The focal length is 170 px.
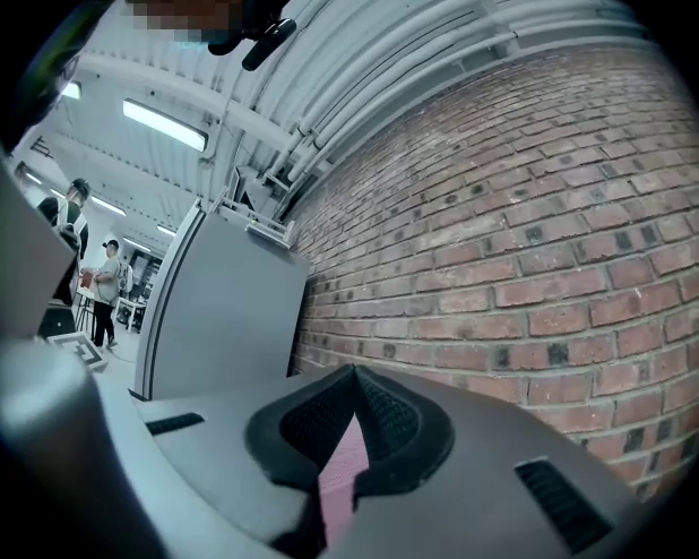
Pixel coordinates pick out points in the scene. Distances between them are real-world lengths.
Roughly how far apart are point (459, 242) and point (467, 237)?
0.024 m

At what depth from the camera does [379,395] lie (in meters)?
0.077

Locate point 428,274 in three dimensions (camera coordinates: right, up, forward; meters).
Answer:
(0.199, 0.013, 0.408)

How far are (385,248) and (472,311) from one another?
33.7cm

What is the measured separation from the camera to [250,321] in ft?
1.875

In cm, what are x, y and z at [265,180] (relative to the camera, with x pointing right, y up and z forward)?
(-89.4, 104.1, 155.3)

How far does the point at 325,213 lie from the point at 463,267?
0.947m

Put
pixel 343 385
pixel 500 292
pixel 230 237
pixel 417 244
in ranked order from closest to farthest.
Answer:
1. pixel 343 385
2. pixel 500 292
3. pixel 417 244
4. pixel 230 237

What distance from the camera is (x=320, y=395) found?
0.071 metres

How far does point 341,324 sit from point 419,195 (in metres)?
0.524

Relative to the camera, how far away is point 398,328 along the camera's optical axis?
1.377ft

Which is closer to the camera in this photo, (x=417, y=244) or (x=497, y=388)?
(x=497, y=388)

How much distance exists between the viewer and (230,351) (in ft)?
1.650

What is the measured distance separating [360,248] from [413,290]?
0.306 m

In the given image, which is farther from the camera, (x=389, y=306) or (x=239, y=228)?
(x=239, y=228)

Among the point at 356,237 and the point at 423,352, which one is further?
the point at 356,237

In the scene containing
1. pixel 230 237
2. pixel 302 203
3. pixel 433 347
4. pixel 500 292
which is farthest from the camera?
pixel 302 203

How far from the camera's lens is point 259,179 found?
162.7cm

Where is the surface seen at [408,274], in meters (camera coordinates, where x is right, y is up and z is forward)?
(0.164, 0.014, 0.454)

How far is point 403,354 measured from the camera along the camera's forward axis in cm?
38.4

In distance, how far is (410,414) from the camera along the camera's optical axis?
0.189 ft

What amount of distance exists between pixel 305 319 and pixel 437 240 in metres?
0.649

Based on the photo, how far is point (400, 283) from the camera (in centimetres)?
46.3
